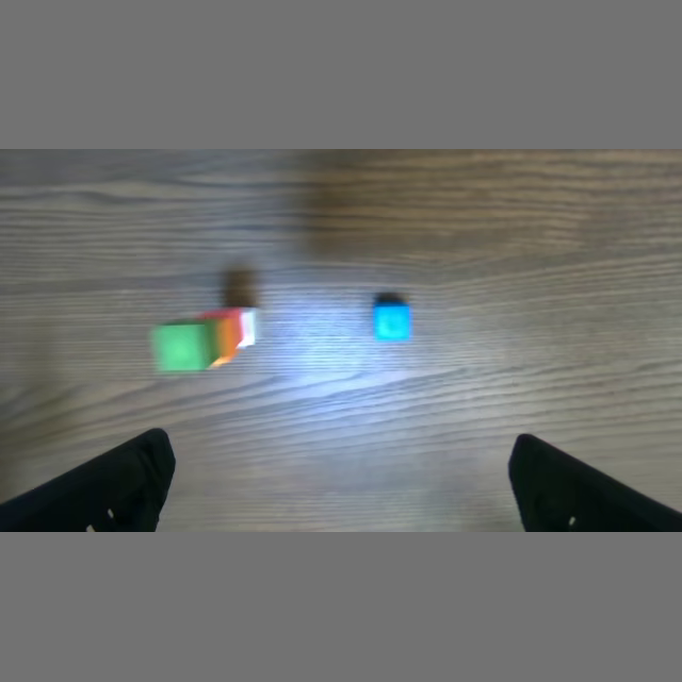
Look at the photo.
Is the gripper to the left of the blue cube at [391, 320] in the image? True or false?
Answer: true
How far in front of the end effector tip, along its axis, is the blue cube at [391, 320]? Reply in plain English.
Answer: About 16.5 cm along the axis.
